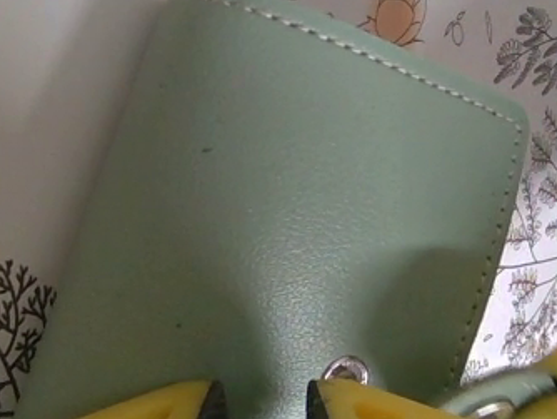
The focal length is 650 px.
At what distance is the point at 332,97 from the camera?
9.2 centimetres

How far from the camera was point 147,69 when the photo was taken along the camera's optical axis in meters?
0.089

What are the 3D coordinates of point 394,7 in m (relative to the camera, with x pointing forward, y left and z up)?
(0.137, -0.025, 0.043)

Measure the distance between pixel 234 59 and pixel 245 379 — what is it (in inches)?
1.77

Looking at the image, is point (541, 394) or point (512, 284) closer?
point (541, 394)

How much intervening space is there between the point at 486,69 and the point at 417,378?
9.2 cm

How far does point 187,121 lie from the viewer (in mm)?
86

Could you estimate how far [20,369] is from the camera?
94mm

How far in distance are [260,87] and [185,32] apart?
13 millimetres

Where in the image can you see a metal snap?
(344,371)

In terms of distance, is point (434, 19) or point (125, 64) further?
point (434, 19)

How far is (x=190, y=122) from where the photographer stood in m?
0.086

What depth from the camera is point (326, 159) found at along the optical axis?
93 millimetres

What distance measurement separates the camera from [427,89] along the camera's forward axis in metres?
0.099

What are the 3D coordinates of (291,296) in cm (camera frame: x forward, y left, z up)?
(9.4, -0.2, -1.2)

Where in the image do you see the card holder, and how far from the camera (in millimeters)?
(311, 201), 93 millimeters

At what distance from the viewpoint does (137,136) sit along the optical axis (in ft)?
0.286

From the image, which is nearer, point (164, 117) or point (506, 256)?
point (164, 117)

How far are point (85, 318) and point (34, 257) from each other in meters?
0.013
